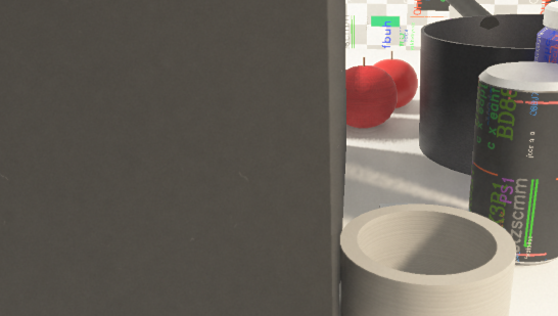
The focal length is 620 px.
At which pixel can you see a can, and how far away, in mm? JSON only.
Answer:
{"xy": [529, 153], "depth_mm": 372}

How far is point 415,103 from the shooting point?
0.78 metres

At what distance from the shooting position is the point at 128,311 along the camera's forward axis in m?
0.28

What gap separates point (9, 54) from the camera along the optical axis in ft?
0.81

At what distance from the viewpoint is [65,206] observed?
0.875 ft

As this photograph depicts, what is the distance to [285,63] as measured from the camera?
0.768 ft

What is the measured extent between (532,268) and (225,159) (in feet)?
0.82

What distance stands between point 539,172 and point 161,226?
9.31 inches

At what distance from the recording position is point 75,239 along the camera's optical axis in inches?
10.71

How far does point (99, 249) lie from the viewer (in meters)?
0.27

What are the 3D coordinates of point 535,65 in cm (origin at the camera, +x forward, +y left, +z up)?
(40.1, -16.5, 5.9)

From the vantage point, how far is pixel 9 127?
0.26 m

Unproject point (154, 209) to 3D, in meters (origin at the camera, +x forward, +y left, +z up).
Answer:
(0.262, 0.053, -0.022)
